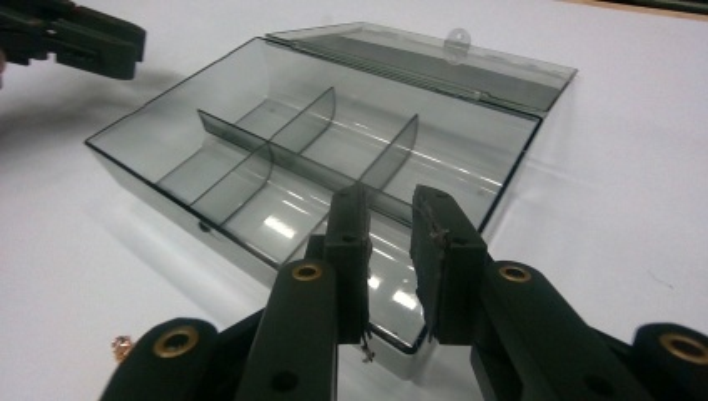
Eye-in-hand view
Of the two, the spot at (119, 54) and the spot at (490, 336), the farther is the spot at (119, 54).
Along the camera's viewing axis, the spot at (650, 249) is seventeen centimetres out.
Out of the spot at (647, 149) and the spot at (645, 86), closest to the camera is the spot at (647, 149).
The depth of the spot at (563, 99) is twenty-four centimetres.
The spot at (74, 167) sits twenty-three centimetres from the camera.
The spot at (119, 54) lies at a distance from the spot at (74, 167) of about eight centimetres.
